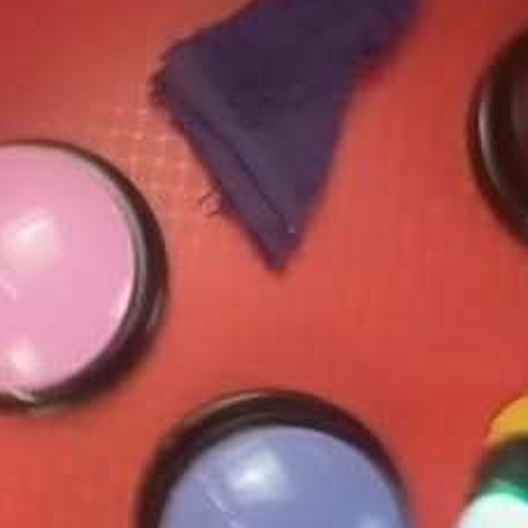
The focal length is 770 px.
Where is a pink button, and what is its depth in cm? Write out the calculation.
Position in the image: (31, 257)
Edge pixels: (29, 145), (29, 403)
Size in pixels = 403 − 145 = 258 px
Real size ≈ 7.9 cm
Distance from the camera = focal length × real size ÷ size in pixels = 770 × 7.9 ÷ 258 = 23.6 cm
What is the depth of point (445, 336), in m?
0.26
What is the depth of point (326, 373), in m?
0.26
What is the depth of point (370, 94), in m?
0.26
